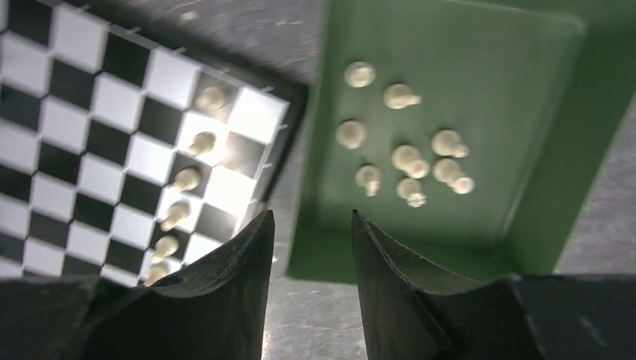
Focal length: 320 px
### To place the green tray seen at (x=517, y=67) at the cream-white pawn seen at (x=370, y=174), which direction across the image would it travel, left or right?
left

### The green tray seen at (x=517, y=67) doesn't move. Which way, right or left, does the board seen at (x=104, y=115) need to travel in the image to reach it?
right

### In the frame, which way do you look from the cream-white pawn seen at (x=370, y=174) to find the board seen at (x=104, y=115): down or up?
up

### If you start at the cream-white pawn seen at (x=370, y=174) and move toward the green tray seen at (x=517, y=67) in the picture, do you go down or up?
up

